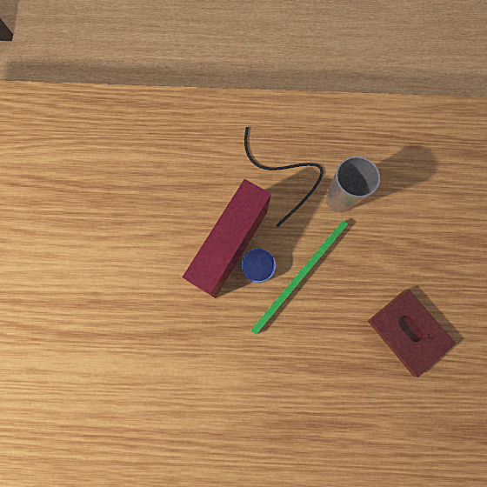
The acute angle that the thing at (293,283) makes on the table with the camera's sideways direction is 49°.
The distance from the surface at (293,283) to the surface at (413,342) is 0.221 m.
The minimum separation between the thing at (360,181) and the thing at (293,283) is 0.018 m.
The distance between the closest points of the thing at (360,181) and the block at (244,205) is 0.104 m.
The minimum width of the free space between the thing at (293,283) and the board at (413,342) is 0.133 m.
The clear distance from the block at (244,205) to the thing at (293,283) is 0.082 m.
